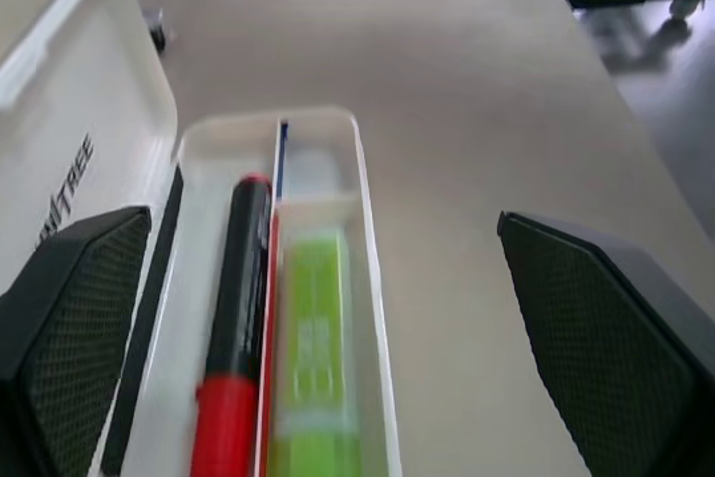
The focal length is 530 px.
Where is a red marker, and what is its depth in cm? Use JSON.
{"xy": [227, 396], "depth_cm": 14.4}
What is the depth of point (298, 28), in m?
0.31
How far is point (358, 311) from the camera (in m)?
0.17
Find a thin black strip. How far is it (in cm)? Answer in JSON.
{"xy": [145, 320], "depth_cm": 17.9}
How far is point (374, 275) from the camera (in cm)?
17.4
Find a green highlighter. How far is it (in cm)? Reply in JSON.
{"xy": [312, 463], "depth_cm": 13.0}
